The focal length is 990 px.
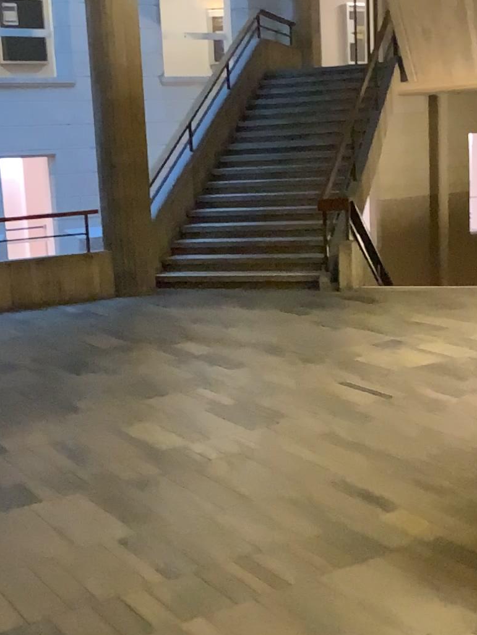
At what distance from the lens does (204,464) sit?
15.6 ft

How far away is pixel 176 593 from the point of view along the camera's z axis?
343cm

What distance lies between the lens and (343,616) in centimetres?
322

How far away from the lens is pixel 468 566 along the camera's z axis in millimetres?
3551

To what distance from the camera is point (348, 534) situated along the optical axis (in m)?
3.88
